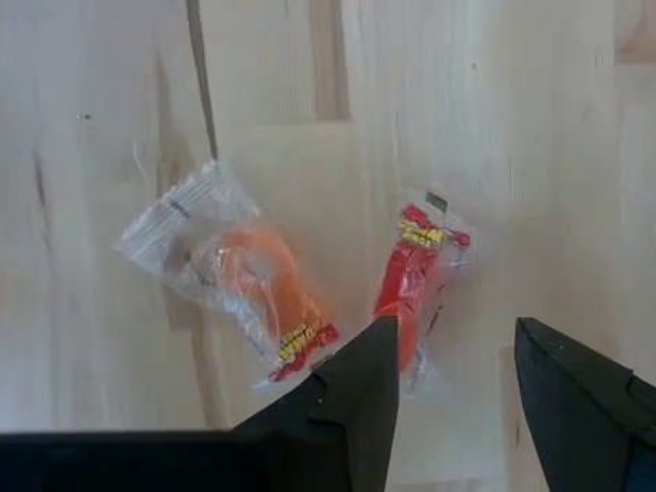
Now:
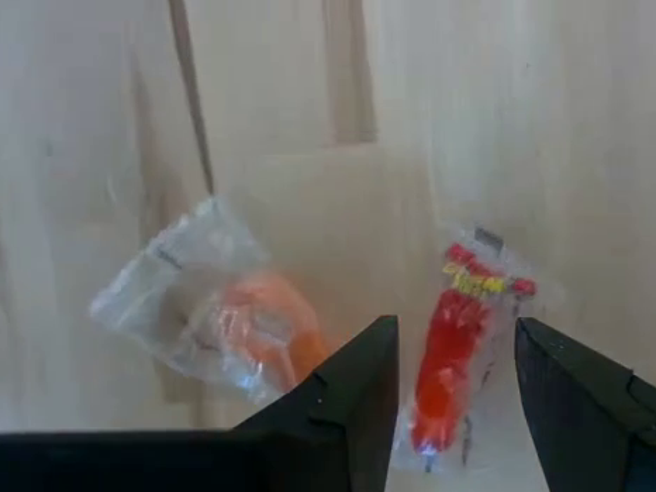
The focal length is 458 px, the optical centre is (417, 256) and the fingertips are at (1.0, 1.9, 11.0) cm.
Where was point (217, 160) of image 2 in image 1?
[220, 131]
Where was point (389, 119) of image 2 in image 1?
[360, 103]
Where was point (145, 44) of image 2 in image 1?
[166, 36]
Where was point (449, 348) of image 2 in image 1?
[401, 286]
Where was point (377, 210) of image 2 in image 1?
[348, 176]
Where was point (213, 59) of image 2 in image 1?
[219, 50]
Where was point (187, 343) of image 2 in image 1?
[190, 274]
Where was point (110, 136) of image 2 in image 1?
[135, 109]
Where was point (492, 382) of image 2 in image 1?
[441, 325]
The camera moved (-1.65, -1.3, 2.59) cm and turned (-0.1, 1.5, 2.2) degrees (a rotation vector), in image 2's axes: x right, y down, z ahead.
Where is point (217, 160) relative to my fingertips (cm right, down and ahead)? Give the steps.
Match in image 1: (220, 131)
Lens distortion: small
Corrected for the turn = (220, 131) rotated by (0.1, -1.5, -2.2) degrees = (201, 137)
Shift in y = 137 - 160 = -23 px
Pixels from centre = 137 - 256 = -119 px
Depth = (focal length * move down - pixels from centre * move ahead) / shift = (458 * (-1.3) - (-119) * 2.59) / (-23) = (-595.4 - (-308.21)) / (-23) = -287.19 / (-23) = 12.5 cm
Right of the camera = (x - centre x) * depth / focal length = (217 - 417) * 12.5 / 458 = -5.5 cm
Down from the camera = (y - centre y) * depth / focal length = (160 - 256) * 12.5 / 458 = -2.6 cm
From the fingertips = (right, down, depth) - fingertips = (-5.5, -2.6, 12.5) - (1.0, 1.9, 11.0) = (-6.5, -4.5, 1.5) cm
Between the fingers? no
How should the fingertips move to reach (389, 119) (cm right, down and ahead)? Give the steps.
Match in image 1: (360, 103)
Lens distortion: small
Corrected for the turn = (360, 103) rotated by (0.1, -1.5, -2.2) degrees = (342, 104)
Shift in x = 342 - 389 = -47 px
Pixels from centre = 342 - 417 = -75 px
Depth = (focal length * move right - pixels from centre * move ahead) / shift = (458 * (-1.65) - (-75) * 2.59) / (-47) = (-755.7 - (-194.25)) / (-47) = -561.45 / (-47) = 11.9 cm
Right of the camera = (x - centre x) * depth / focal length = (389 - 417) * 11.9 / 458 = -0.7 cm
Down from the camera = (y - centre y) * depth / focal length = (119 - 256) * 11.9 / 458 = -3.6 cm
From the fingertips = (right, down, depth) - fingertips = (-0.7, -3.6, 11.9) - (1.0, 1.9, 11.0) = (-1.7, -5.5, 0.9) cm
Between the fingers? no
